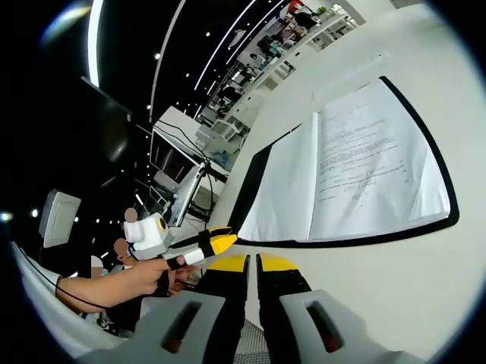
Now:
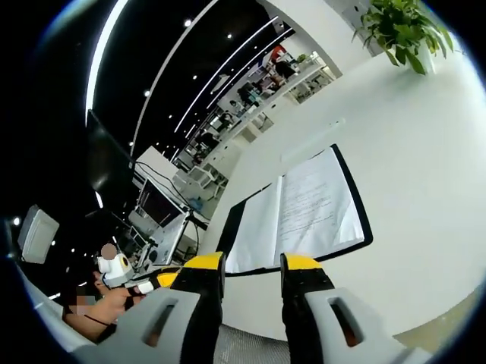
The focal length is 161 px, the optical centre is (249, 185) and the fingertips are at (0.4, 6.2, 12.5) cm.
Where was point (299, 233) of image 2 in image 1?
[352, 190]
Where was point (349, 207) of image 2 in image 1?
[428, 156]
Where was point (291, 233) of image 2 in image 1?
[340, 190]
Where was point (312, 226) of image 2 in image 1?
[373, 180]
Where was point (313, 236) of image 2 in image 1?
[376, 196]
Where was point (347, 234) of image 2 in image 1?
[431, 202]
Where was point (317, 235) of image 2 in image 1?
[383, 196]
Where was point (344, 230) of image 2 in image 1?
[426, 193]
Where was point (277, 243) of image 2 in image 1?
[316, 205]
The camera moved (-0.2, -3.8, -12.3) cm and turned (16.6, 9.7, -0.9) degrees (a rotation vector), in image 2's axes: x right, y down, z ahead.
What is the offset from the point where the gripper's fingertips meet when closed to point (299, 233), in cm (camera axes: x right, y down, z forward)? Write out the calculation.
Match in image 1: (352, 190)
Lens distortion: too large to triangulate
Depth by eye ~ 30.7 cm
Right of the camera ~ 10.2 cm
Down from the camera ~ 9.8 cm
Offset = (right, down, depth) - fingertips = (10.2, 9.8, 30.7) - (0.4, 6.2, 12.5) = (9.8, 3.6, 18.2) cm
Between the fingers? no
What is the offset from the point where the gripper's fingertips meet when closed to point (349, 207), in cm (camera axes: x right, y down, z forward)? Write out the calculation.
Match in image 1: (428, 156)
Lens distortion: too large to triangulate
Depth by eye ~ 24.6 cm
Right of the camera ~ 17.9 cm
Down from the camera ~ 3.9 cm
Offset = (right, down, depth) - fingertips = (17.9, 3.9, 24.6) - (0.4, 6.2, 12.5) = (17.5, -2.3, 12.1) cm
Between the fingers? no
